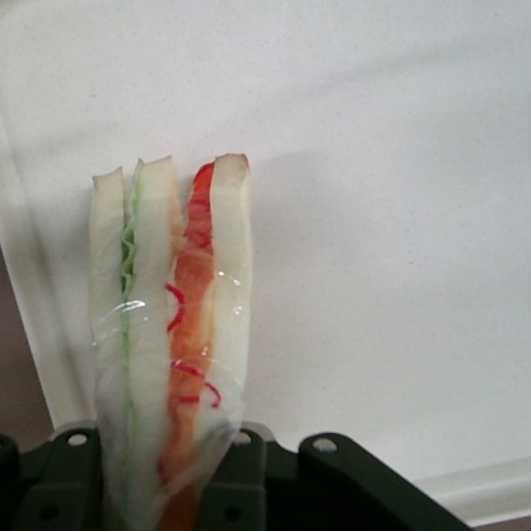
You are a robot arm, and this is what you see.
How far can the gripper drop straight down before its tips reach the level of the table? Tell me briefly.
The fingertips are 5.4 centimeters off the table.
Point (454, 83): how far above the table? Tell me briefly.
Relative to the table, the height of point (454, 83) is 0.0 centimeters.
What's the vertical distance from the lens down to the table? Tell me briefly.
The lens's height over the table is 20.7 centimeters.
